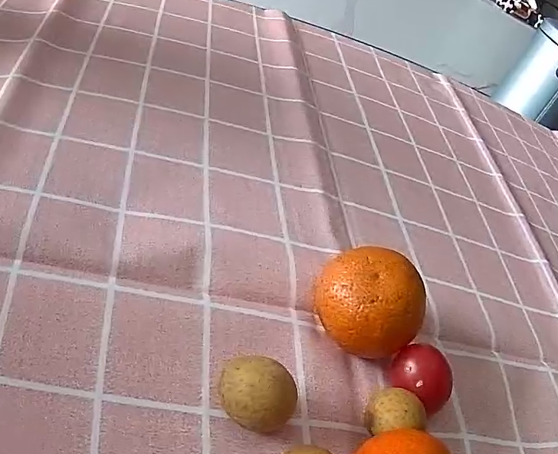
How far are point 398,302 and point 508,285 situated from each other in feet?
0.47

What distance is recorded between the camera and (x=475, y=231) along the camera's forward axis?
0.35 metres

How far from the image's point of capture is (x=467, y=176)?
0.41 meters

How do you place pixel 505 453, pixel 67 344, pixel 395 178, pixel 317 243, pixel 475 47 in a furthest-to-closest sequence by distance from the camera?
1. pixel 475 47
2. pixel 395 178
3. pixel 317 243
4. pixel 505 453
5. pixel 67 344

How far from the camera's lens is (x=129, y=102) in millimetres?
309

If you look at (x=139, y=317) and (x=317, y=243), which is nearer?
(x=139, y=317)

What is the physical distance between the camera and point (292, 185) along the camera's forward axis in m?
0.31

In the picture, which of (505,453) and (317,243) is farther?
(317,243)

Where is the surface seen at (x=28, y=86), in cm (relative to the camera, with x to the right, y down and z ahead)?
(-13.4, -8.3, 28.7)

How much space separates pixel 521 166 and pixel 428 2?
1356 millimetres

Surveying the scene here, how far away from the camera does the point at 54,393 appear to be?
0.17 meters

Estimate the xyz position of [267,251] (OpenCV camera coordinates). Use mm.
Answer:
(-5, 11, 259)

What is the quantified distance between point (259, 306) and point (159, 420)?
0.230 feet

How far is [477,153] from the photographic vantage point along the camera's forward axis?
17.58 inches

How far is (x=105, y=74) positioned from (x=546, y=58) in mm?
1491

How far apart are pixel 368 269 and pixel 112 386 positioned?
0.11 meters

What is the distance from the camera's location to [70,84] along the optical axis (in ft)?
0.99

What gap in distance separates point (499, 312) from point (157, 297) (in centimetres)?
19.1

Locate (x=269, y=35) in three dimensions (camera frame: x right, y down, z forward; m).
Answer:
(-0.007, -0.156, 0.447)

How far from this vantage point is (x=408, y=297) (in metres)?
0.22

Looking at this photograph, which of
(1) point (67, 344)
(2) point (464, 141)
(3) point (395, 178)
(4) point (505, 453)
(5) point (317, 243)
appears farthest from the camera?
(2) point (464, 141)

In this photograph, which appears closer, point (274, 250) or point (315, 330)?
point (315, 330)

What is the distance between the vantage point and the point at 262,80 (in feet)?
1.26
